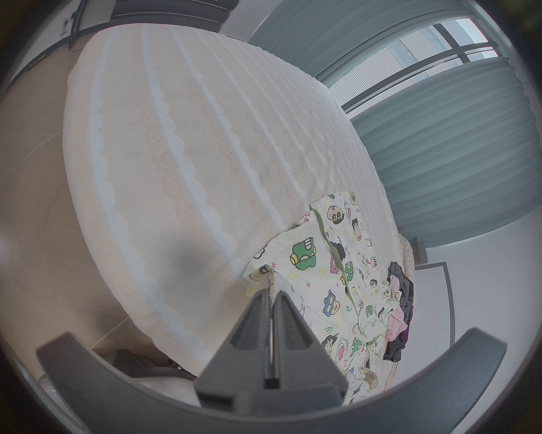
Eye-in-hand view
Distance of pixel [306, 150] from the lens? 30.0 cm
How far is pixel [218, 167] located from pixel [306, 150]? 22.0 cm
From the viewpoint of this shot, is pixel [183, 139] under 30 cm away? Yes
